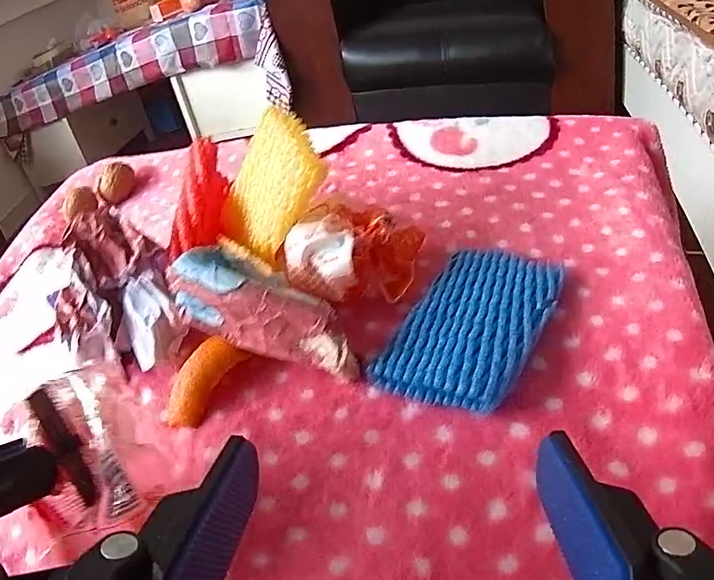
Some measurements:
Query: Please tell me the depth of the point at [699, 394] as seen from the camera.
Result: ~15.8 cm.
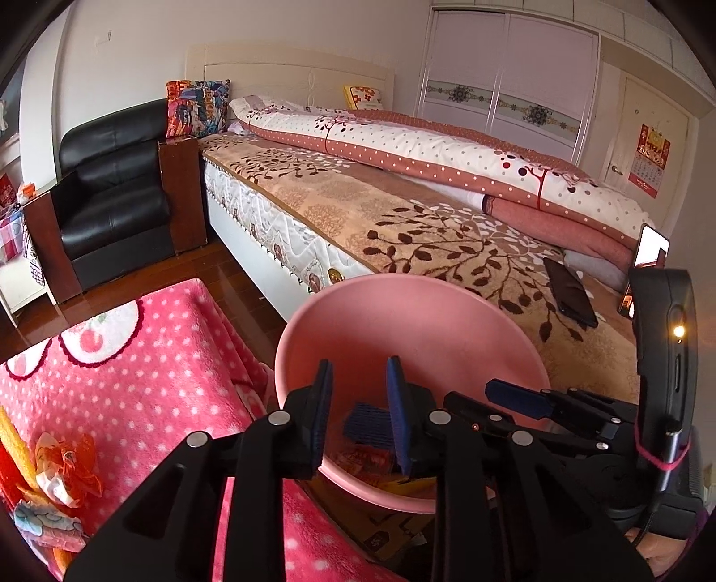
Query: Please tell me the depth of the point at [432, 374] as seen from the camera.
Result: ~33.7 cm.
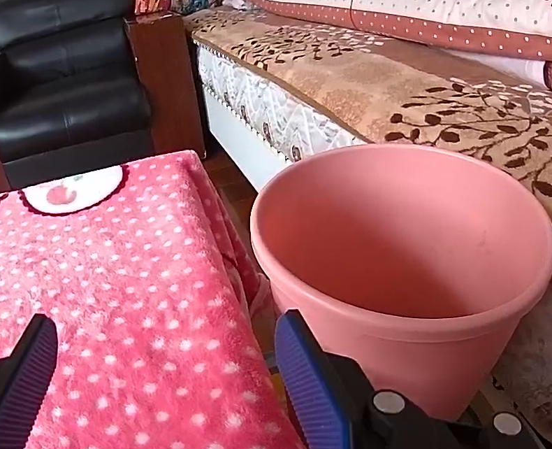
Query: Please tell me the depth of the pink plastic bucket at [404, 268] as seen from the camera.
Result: ~42.8 cm.
